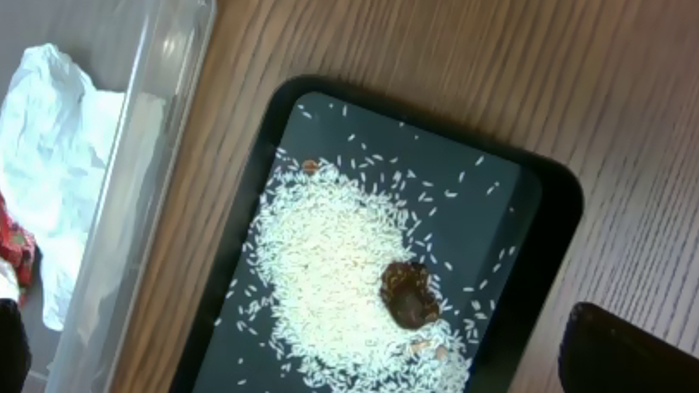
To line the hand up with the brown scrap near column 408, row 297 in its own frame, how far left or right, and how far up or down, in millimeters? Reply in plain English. In the gripper's own frame, pointing the fingers straight at the brown scrap near column 408, row 297 calls for a shift of 75 millimeters right and 179 millimeters down.
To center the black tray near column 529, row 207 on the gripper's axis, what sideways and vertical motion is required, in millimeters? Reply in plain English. To center the black tray near column 529, row 207 on the tool axis, the gripper moves 150 millimeters right and 122 millimeters down.
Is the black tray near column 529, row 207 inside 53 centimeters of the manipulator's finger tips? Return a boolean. True
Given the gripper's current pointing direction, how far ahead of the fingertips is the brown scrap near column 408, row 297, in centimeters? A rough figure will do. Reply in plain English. Ignoring sideways offset, the brown scrap near column 408, row 297 is ahead of the fingertips along the approach axis by 21 centimeters.
